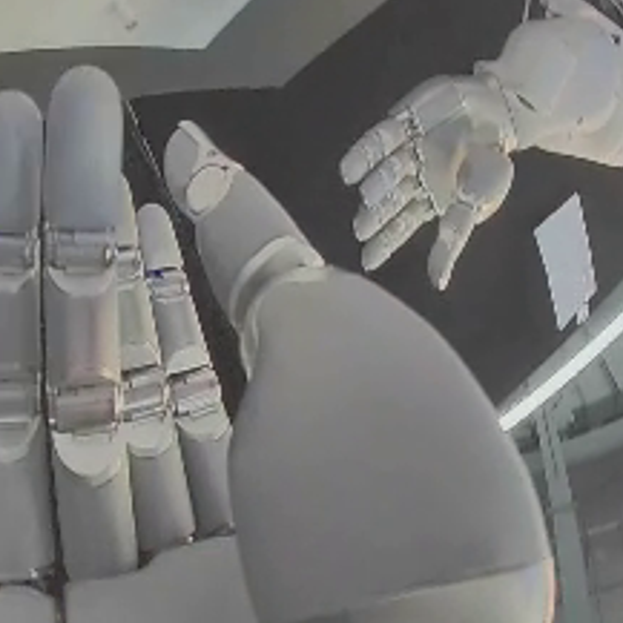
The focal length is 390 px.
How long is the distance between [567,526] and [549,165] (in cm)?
211.5

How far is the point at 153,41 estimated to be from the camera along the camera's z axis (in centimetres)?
29.8

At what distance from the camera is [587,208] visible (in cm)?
119.2

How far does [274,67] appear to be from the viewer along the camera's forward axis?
66.0 cm

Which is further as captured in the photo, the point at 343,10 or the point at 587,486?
the point at 587,486

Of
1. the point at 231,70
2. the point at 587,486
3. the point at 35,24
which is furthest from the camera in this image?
the point at 587,486

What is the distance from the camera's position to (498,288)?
120.3cm

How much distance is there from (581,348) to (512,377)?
1576 mm

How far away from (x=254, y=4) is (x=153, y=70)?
12.3cm

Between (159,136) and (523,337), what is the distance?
1.267 m

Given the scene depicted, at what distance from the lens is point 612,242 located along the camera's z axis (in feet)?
4.029

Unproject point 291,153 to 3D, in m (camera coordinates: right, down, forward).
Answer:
(-0.052, -0.350, 1.041)

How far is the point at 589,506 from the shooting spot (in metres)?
2.588

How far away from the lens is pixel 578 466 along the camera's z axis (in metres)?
2.843

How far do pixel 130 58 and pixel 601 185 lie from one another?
4.992ft

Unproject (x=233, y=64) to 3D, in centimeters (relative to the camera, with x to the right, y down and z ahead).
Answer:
(-10.7, -28.6, 51.0)

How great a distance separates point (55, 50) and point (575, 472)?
379.3cm

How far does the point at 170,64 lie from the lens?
37.0 centimetres

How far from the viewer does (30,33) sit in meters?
0.173

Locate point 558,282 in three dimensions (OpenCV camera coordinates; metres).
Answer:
(0.866, -0.076, 1.221)

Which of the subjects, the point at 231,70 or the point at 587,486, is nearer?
the point at 231,70

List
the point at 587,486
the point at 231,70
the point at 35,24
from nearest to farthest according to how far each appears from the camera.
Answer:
the point at 35,24
the point at 231,70
the point at 587,486
